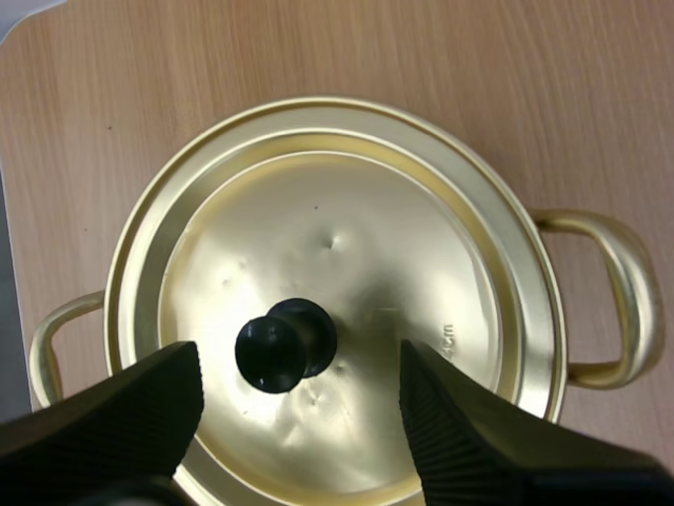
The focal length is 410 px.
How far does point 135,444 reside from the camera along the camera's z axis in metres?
0.087

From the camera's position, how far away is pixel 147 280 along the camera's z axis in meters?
0.161

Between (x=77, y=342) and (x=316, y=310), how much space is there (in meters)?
0.214

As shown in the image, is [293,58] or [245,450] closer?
[245,450]

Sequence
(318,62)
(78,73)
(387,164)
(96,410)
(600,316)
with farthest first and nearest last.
(78,73), (318,62), (600,316), (387,164), (96,410)

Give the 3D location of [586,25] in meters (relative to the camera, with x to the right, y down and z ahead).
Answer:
(0.112, -0.105, 0.187)

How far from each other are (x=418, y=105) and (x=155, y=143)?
0.520ft

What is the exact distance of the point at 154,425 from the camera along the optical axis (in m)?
0.094

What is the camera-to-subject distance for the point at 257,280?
6.08 inches

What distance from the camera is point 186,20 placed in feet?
0.789

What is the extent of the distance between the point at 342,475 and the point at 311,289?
0.225 feet

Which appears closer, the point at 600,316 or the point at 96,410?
the point at 96,410

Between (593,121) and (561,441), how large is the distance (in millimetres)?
175

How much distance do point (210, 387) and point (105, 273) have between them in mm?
149

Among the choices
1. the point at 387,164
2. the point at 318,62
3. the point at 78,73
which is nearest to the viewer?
the point at 387,164

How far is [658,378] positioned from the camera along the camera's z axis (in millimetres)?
183

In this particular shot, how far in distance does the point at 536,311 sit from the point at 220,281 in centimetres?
11.2

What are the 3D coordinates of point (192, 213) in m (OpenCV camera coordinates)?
(-0.060, -0.015, 0.160)

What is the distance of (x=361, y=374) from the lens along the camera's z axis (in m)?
0.144

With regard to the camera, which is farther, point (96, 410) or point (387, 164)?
point (387, 164)

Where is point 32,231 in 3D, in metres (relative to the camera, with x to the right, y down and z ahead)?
(-0.212, -0.014, 0.276)

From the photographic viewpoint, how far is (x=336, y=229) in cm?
14.7

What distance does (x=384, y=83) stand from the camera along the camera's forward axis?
0.694 ft
